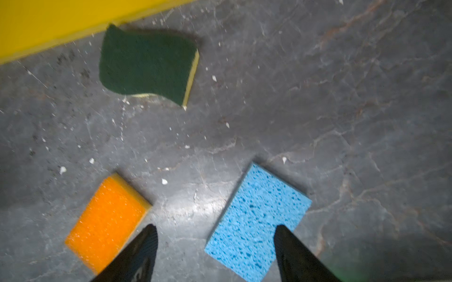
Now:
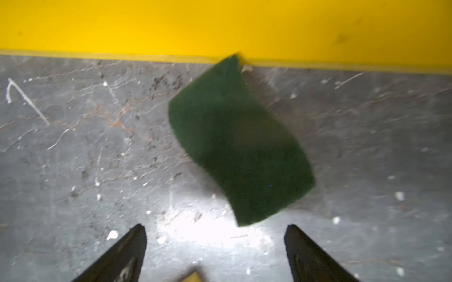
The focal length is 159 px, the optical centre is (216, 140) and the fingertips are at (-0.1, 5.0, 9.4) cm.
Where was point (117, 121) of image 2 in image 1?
[44, 94]
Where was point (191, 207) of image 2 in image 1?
[102, 133]
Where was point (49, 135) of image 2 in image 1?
[6, 120]
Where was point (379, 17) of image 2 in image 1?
out of view
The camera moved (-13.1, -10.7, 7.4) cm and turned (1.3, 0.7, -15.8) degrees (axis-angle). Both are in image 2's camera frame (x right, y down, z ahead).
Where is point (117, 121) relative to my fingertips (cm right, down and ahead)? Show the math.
Match in image 1: (44, 94)
Lens distortion: small
With the camera's turn undone = (44, 94) rotated by (-1.3, -0.7, 15.8) degrees = (60, 52)
Shift in y = 52 - 121 = -69 px
Pixels from centre = 52 - 140 = -88 px
Depth = (focal length × move down - pixels from centre × move ahead) / shift = (159 × (-10.7) - (-88) × 7.4) / (-69) = (-1701.3 - (-651.2)) / (-69) = -1050.1 / (-69) = 15.2 cm
Right of the camera = (x - centre x) × depth / focal length = (117 - 216) × 15.2 / 159 = -9.5 cm
Down from the camera = (y - centre y) × depth / focal length = (121 - 140) × 15.2 / 159 = -1.8 cm
Offset = (right, down, depth) - fingertips = (-9.5, -1.8, 15.2) - (-0.1, 5.0, 9.4) = (-9.4, -6.8, 5.8) cm
Between the fingers? no
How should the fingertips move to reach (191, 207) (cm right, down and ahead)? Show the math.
Match in image 1: (102, 133)
Lens distortion: small
With the camera's turn undone = (102, 133) rotated by (-1.3, -0.7, 15.8) degrees = (105, 105)
Shift in y = 105 - 207 = -102 px
Pixels from centre = 105 - 140 = -35 px
Depth = (focal length × move down - pixels from centre × move ahead) / shift = (159 × (-10.7) - (-35) × 7.4) / (-102) = (-1701.3 - (-259)) / (-102) = -1442.3 / (-102) = 14.1 cm
Right of the camera ≈ -2.2 cm
Down from the camera ≈ 5.5 cm
Offset = (right, down, depth) - fingertips = (-2.2, 5.5, 14.1) - (-0.1, 5.0, 9.4) = (-2.1, 0.5, 4.7) cm
Between the fingers? no
